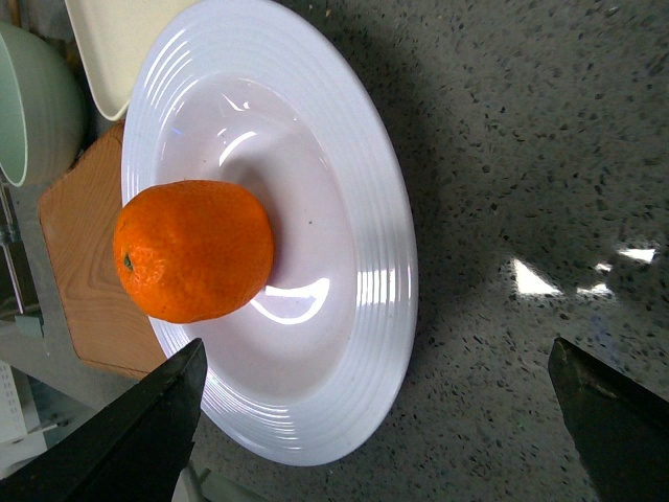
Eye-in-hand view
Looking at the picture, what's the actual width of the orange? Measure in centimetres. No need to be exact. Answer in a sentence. Measured across, the orange comes to 7 cm.
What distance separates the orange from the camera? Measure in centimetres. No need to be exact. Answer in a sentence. The photo places the orange at a depth of 18 cm.
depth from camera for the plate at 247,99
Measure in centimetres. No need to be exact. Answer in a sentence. The depth at the plate at 247,99 is 19 cm.
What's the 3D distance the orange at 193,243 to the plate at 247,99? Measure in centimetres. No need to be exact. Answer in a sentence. The estimated distance from the plate at 247,99 to the orange at 193,243 is 7 cm.
